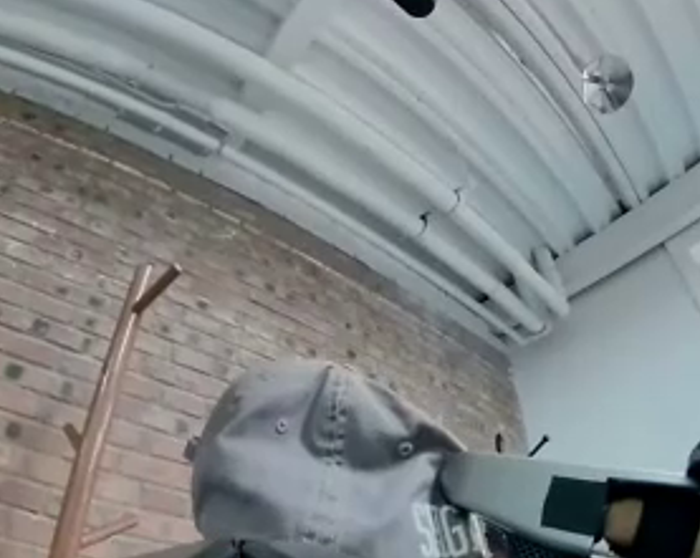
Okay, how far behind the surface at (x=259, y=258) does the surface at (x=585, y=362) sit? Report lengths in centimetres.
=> Along the depth axis, the surface at (x=585, y=362) lies beyond the surface at (x=259, y=258) by 72 centimetres.
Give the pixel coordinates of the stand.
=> (x=97, y=422)
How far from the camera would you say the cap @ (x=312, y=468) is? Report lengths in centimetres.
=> The image puts the cap @ (x=312, y=468) at a depth of 15 centimetres.
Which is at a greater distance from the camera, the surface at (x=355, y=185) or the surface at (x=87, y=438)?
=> Of the two, the surface at (x=355, y=185) and the surface at (x=87, y=438), the farther is the surface at (x=355, y=185).
